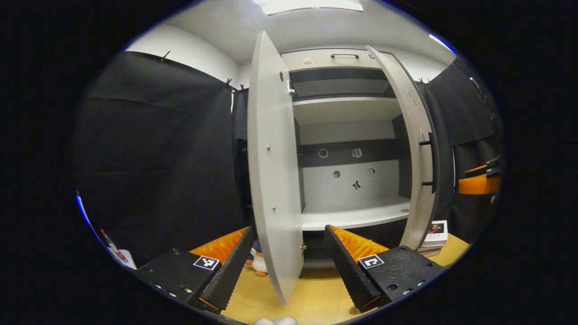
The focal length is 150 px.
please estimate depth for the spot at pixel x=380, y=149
0.590 m
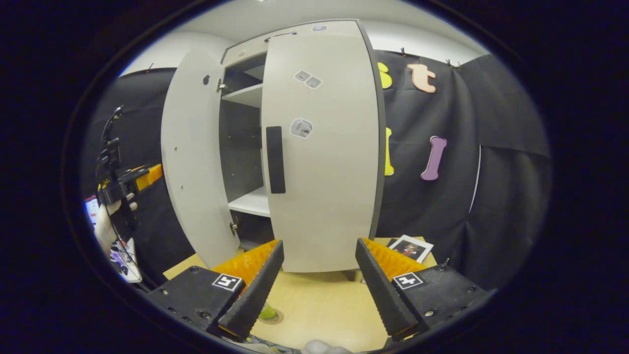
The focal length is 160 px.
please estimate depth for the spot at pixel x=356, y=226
0.371 m
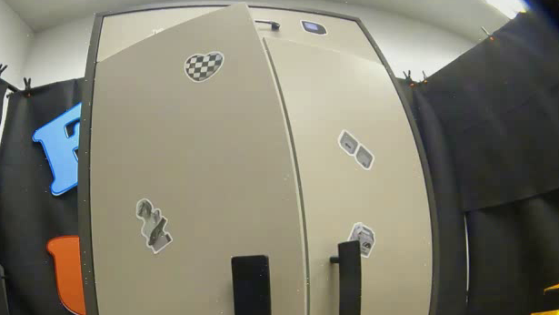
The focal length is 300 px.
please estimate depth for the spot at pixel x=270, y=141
0.292 m
